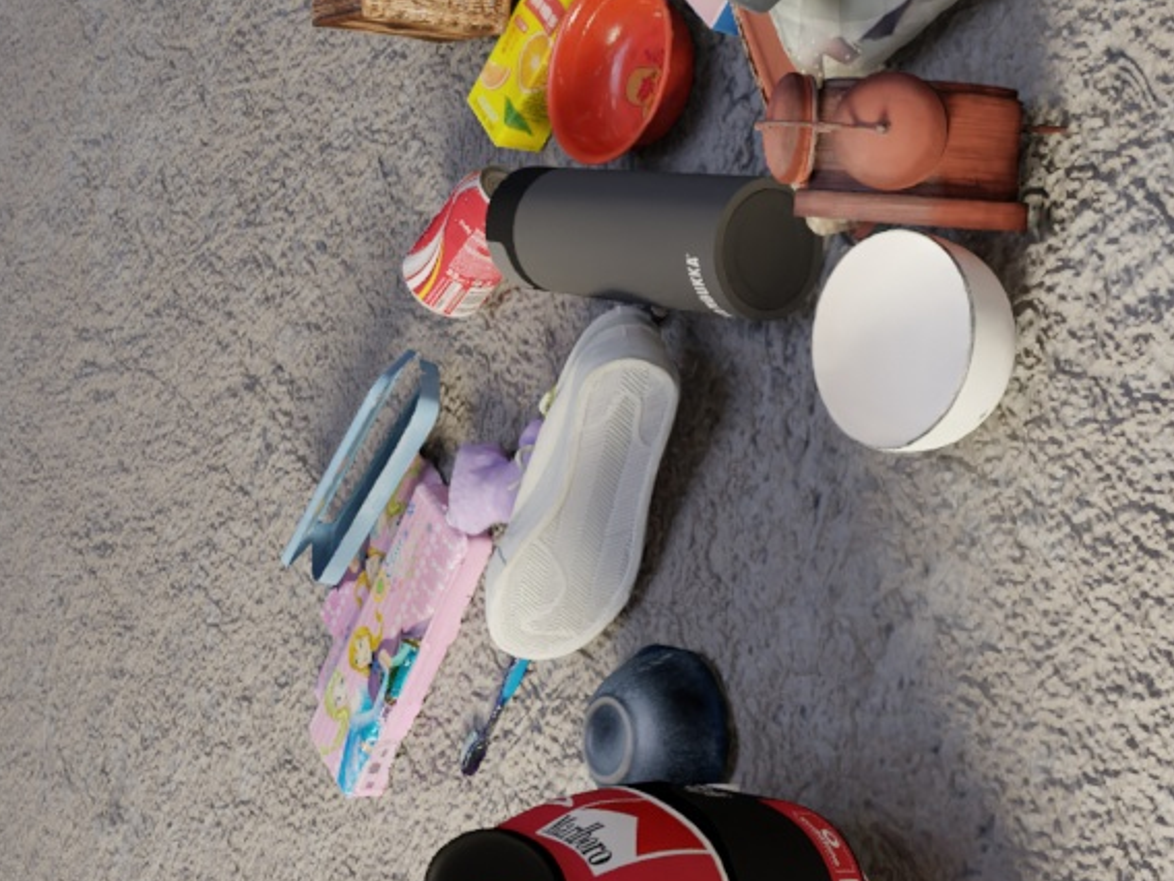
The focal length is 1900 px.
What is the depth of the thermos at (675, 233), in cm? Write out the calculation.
Edges: (485, 235), (824, 250)
Physical size parallel to the image plane ~ 20.8 cm
Apparent size = sqrt((824 - 485)**2 + (250 - 235)**2) = 339 px
Depth = focal length * physical size / apparent size = 1900 * 20.8 / 339 = 116.6 cm
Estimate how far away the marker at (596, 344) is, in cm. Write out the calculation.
Edges: (540, 403), (669, 354)
Physical size parallel to the image plane ~ 8.9 cm
Apparent size = sqrt((669 - 540)**2 + (403 - 354)**2) = 138 px
Depth = focal length * physical size / apparent size = 1900 * 8.9 / 138 = 122.5 cm
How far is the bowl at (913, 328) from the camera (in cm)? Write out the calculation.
Edges: (912, 229), (912, 453)
Physical size parallel to the image plane ~ 11.5 cm
Apparent size = 453 - 229 = 224 px
Depth = focal length * physical size / apparent size = 1900 * 11.5 / 224 = 97.5 cm
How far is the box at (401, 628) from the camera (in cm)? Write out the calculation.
Edges: (445, 484), (321, 756)
Physical size parallel to the image plane ~ 21.8 cm
Apparent size = sqrt((445 - 321)**2 + (756 - 484)**2) = 299 px
Depth = focal length * physical size / apparent size = 1900 * 21.8 / 299 = 138.5 cm
